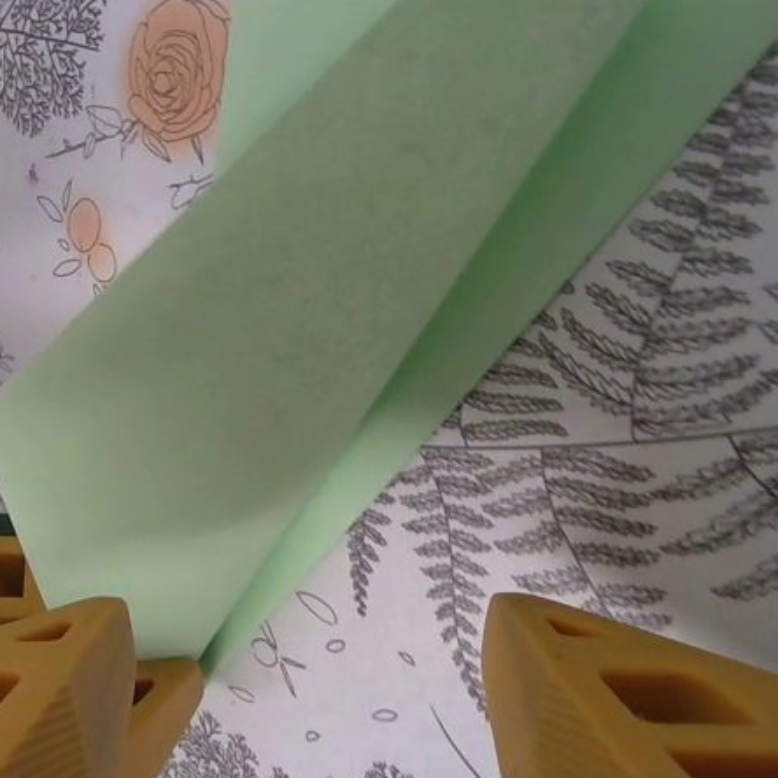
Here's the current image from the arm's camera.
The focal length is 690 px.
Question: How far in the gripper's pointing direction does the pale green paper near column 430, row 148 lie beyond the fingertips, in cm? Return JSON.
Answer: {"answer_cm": 2.6}

